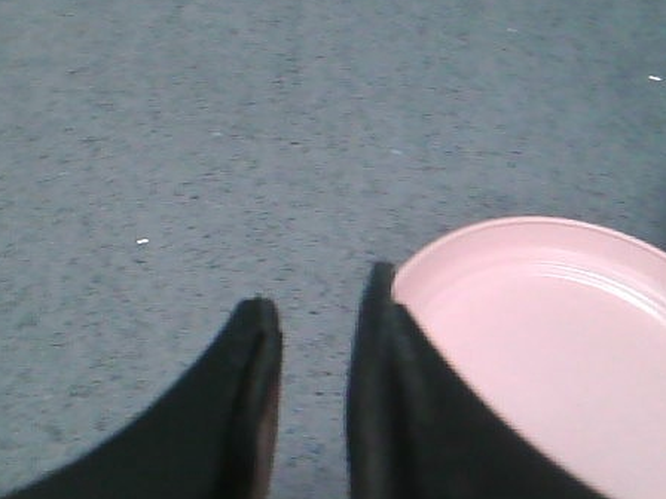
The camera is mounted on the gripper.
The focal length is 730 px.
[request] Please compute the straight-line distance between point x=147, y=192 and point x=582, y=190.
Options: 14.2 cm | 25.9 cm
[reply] 25.9 cm
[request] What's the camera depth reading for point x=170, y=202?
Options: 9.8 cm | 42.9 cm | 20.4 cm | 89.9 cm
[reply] 42.9 cm
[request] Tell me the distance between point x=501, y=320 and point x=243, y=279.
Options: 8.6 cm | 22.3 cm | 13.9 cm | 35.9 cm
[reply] 13.9 cm
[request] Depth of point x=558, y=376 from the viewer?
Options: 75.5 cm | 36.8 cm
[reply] 36.8 cm
